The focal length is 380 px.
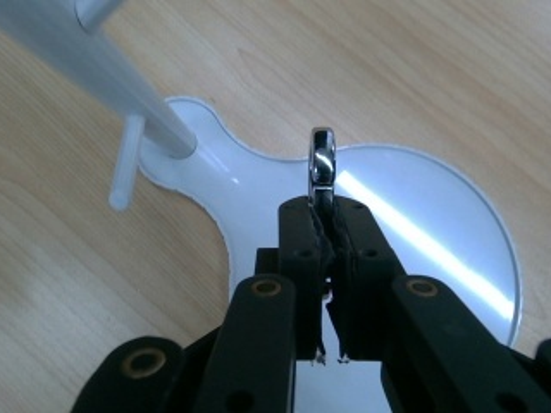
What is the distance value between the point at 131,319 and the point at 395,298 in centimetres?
20.6

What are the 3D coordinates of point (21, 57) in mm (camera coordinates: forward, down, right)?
(256, -100, -171)

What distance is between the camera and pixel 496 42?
235 millimetres

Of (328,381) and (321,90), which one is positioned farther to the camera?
(321,90)

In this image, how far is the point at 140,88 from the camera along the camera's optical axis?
0.487 ft

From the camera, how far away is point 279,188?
0.224 m

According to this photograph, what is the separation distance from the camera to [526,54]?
0.233 meters

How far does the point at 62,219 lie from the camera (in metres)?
0.244

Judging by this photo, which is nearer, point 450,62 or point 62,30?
point 62,30

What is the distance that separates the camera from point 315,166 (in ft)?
0.361

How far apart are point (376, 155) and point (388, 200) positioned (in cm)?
2.8

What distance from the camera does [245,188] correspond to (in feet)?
0.738

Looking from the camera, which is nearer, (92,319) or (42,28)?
(42,28)

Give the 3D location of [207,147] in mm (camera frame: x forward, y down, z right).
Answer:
(230, -36, -41)

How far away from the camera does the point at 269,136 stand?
23.9 centimetres

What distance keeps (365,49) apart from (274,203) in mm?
118

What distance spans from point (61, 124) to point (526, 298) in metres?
0.314
